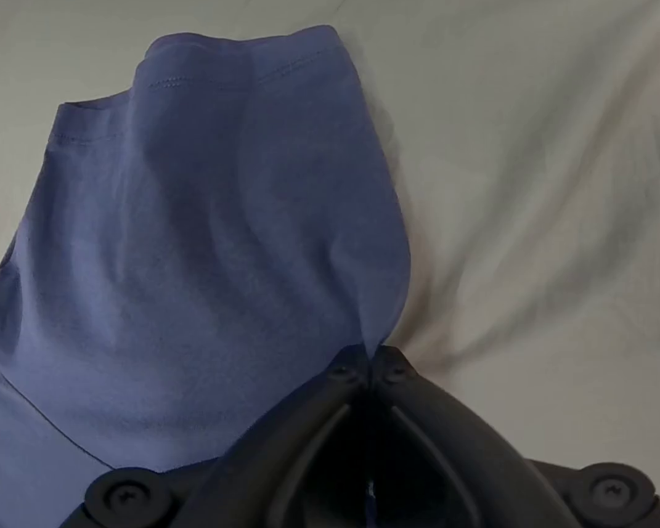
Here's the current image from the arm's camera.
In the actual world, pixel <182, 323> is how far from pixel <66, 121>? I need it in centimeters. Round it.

12

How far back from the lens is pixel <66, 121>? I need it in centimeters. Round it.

13

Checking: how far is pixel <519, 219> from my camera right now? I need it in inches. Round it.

4

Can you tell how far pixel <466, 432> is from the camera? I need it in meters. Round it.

0.07

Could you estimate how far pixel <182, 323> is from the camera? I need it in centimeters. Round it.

11

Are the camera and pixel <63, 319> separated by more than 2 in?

Yes

